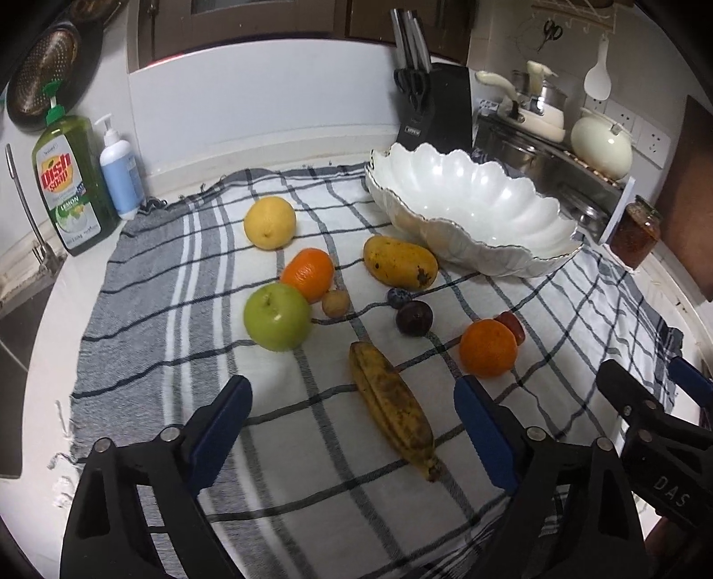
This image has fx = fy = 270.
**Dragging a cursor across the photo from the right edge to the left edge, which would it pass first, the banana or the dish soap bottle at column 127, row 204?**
the banana

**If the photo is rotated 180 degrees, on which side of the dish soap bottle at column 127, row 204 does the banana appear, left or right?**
left

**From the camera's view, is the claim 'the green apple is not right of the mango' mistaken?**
no

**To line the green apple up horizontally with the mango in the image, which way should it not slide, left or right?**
left

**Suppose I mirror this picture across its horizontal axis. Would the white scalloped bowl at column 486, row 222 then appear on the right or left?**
right

